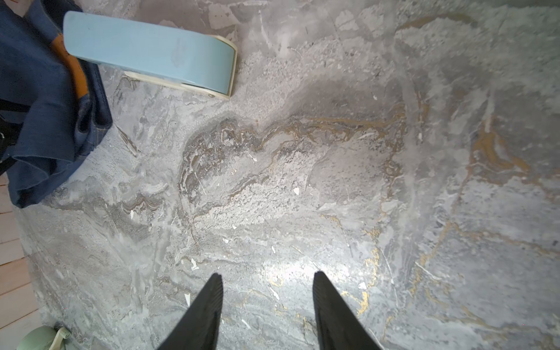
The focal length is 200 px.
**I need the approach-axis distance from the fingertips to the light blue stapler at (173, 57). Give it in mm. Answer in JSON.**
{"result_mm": 101}

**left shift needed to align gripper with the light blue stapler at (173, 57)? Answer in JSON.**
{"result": true}

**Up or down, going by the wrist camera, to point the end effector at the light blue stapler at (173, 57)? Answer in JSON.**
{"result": "up"}

